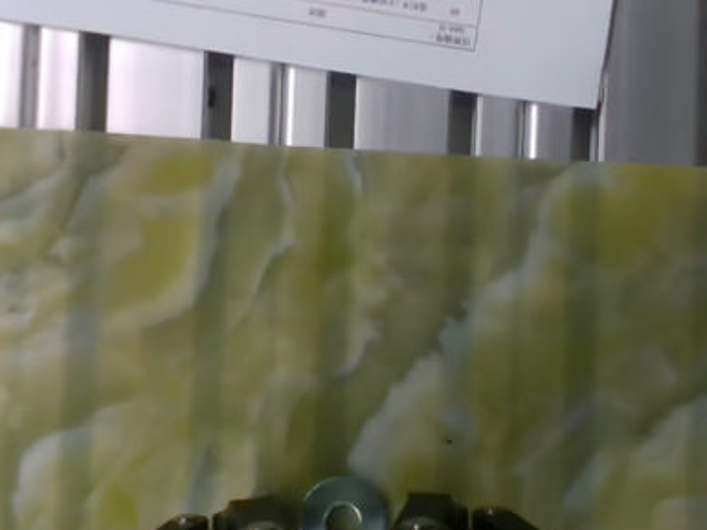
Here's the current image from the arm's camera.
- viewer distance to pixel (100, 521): 26.2 cm
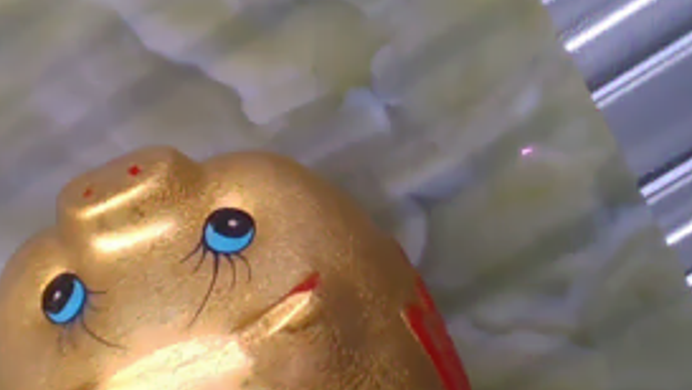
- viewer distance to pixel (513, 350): 39.9 cm
